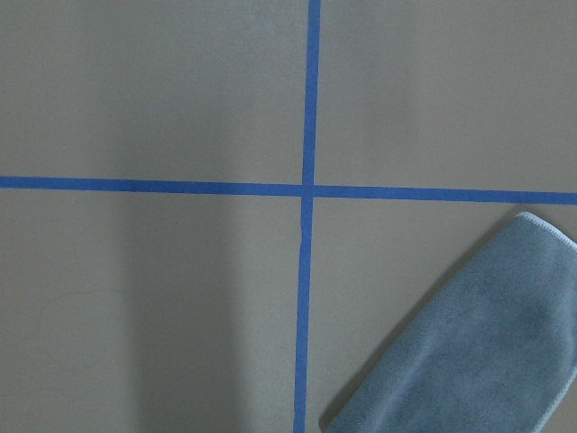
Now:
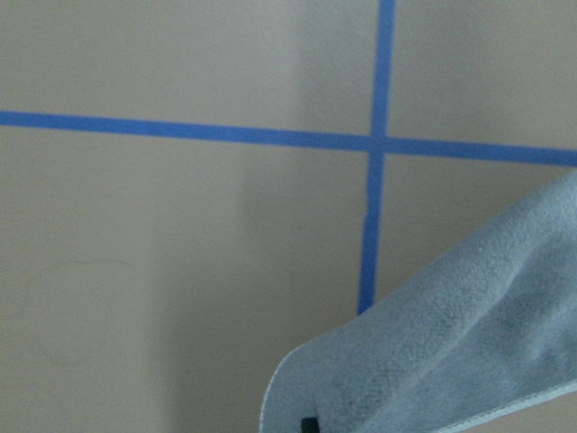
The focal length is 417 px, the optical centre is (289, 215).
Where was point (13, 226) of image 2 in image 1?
[24, 269]
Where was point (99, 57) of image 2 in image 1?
[83, 129]
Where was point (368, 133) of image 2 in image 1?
[300, 183]
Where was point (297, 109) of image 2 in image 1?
[245, 166]
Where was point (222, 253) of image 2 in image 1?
[195, 278]
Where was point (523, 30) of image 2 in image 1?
[410, 101]
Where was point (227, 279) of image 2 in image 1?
[201, 298]
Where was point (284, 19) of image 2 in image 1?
[231, 96]
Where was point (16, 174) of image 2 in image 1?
[22, 227]
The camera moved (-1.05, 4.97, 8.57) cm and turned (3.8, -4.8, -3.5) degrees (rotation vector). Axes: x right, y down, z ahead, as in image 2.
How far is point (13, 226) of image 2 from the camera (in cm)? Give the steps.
Same point in image 1: (24, 269)
Lens distortion: small
Without the rotation = (24, 269) rotated by (-3.8, 4.8, 3.5) degrees = (65, 279)
Parallax in y = 279 - 226 = 53 px
Pixels from centre = 279 - 215 = 64 px
Depth = (focal length · move down - pixels from centre · move ahead) / parallax = (417 · 4.97 - 64 · 8.57) / 53 = (2072.49 - 548.48) / 53 = 1524.01 / 53 = 28.8 cm
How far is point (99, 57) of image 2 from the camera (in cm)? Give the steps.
Same point in image 1: (83, 129)
Lens distortion: small
Without the rotation = (83, 129) rotated by (-3.8, 4.8, 3.5) degrees = (131, 149)
Parallax in y = 149 - 57 = 92 px
Pixels from centre = 149 - 215 = -66 px
Depth = (focal length · move down - pixels from centre · move ahead) / parallax = (417 · 4.97 - (-66) · 8.57) / 92 = (2072.49 - (-565.62)) / 92 = 2638.11 / 92 = 28.7 cm
